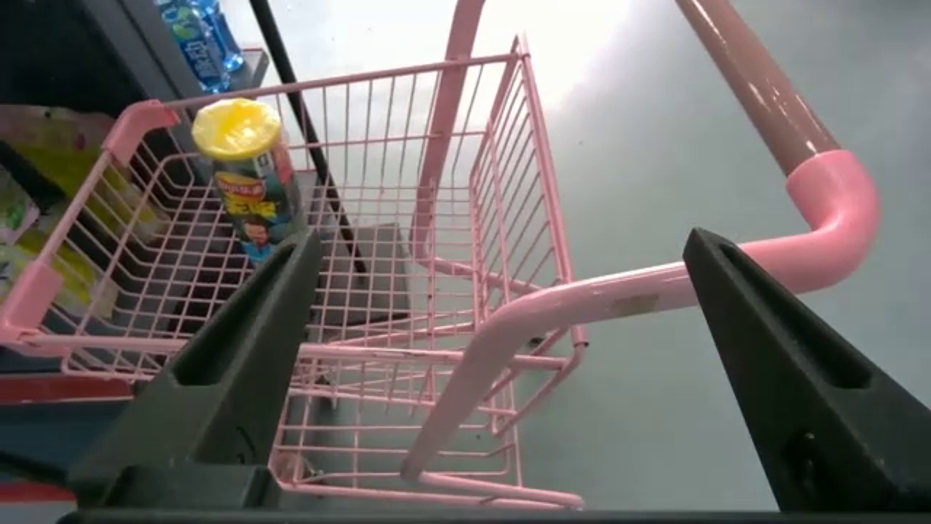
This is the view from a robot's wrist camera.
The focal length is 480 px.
The yellow lid at x=237, y=124 has a depth from the camera of 0.367m.
The yellow lid at x=237, y=124 is roughly 0.064m across.
